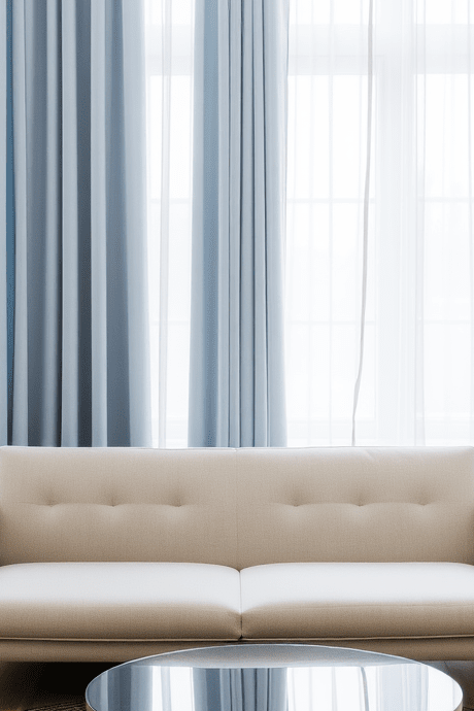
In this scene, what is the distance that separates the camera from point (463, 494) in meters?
3.61

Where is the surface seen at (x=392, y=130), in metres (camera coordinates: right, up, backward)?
(0.56, 0.82, -4.26)

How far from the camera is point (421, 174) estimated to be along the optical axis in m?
4.23

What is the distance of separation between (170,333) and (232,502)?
0.84 meters

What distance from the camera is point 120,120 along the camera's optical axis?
4.13m

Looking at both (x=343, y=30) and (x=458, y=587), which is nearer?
(x=458, y=587)

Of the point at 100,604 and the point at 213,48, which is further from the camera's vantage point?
the point at 213,48

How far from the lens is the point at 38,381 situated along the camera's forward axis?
4166mm

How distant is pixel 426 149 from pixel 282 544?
1561 millimetres

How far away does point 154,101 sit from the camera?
4185 mm

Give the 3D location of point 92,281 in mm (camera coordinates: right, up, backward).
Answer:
(-505, 258, -4104)

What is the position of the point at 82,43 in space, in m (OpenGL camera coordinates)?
(-0.54, 1.10, -4.13)

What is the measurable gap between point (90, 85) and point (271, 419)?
134 cm

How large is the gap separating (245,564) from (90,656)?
2.08 ft

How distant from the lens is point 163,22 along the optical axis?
4153 mm

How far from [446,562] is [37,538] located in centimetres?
123

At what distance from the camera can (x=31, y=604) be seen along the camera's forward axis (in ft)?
10.1

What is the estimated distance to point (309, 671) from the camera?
8.73 feet

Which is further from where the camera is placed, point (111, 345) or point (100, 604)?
point (111, 345)

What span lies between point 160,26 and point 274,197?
75 centimetres

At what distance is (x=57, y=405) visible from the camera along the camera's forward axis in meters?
4.15
